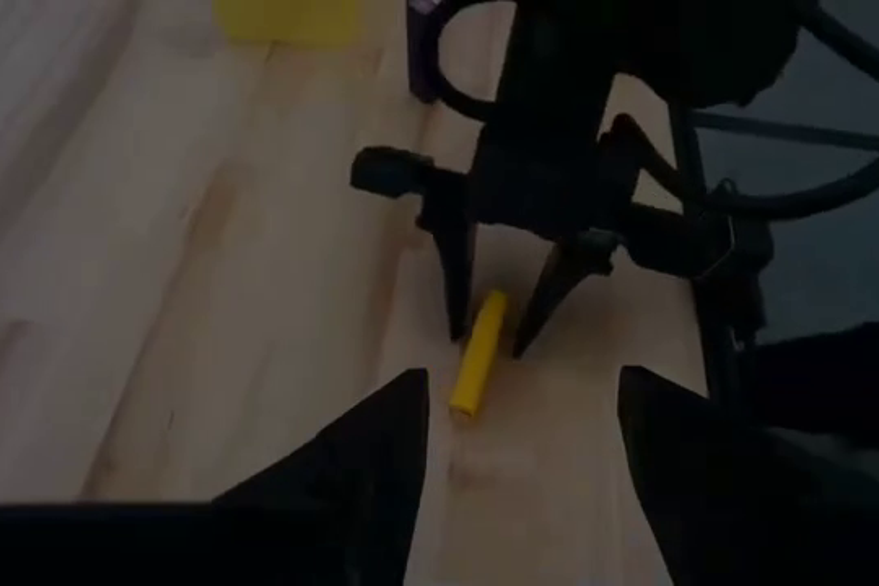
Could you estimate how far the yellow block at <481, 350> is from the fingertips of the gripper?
That's about 19.0 cm.
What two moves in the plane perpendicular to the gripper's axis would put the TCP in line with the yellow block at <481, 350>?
Move the gripper 0.8 cm to the left and 7.5 cm down.
